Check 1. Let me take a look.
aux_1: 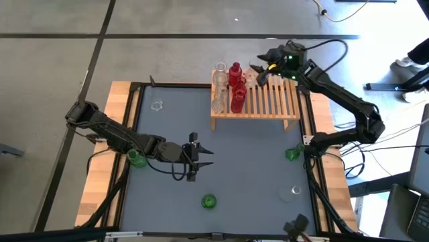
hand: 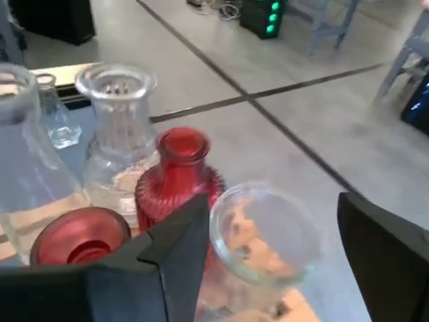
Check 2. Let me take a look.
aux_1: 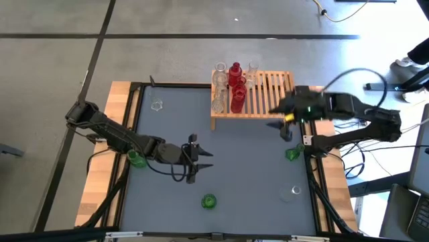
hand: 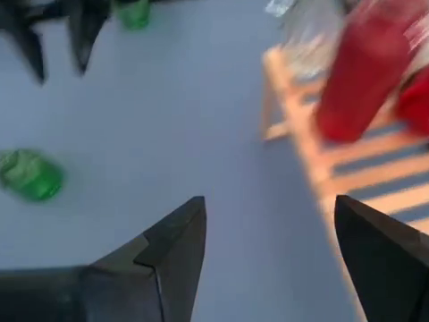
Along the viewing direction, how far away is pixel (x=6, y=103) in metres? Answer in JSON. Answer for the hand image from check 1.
{"estimate_m": 0.16}
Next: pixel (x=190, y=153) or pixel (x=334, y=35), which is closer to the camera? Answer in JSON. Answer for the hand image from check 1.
{"estimate": "pixel (x=190, y=153)"}
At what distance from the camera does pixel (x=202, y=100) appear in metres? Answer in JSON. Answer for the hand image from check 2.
{"estimate_m": 0.51}
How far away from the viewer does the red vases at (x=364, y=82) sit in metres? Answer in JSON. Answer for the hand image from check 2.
{"estimate_m": 0.19}
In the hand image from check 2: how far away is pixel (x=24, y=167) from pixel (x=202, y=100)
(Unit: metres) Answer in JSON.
{"estimate_m": 0.28}
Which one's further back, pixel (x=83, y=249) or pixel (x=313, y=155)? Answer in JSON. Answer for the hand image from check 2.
{"estimate": "pixel (x=83, y=249)"}
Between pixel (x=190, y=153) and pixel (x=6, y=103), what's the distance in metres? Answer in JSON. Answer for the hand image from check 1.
{"estimate_m": 0.10}
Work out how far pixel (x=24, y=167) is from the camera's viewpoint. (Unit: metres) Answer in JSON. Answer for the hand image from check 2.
{"estimate_m": 0.42}
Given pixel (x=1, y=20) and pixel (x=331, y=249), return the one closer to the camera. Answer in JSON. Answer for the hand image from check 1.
{"estimate": "pixel (x=331, y=249)"}
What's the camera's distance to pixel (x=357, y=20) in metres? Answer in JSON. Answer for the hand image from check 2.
{"estimate_m": 0.17}
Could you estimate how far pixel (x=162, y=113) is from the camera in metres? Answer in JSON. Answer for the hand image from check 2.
{"estimate_m": 0.51}
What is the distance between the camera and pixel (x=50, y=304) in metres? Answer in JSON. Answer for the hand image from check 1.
{"estimate_m": 0.04}
